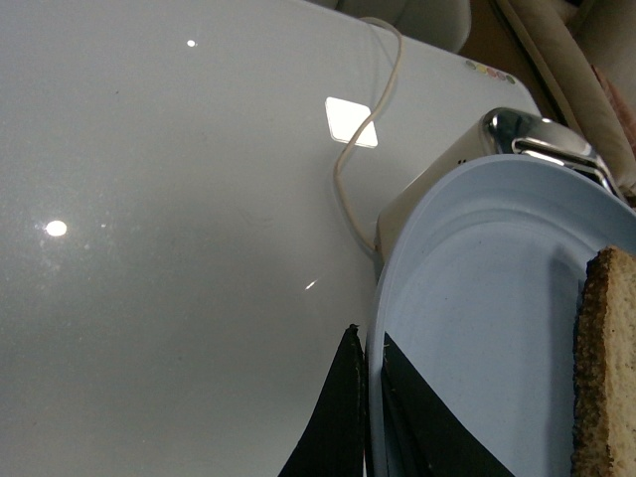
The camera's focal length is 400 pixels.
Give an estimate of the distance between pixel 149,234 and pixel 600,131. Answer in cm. 129.4
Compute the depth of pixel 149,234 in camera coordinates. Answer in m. 0.336
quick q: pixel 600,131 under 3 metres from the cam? Yes
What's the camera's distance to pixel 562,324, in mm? 155
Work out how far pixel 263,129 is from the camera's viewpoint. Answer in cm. 44.6
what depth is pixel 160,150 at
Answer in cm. 37.9
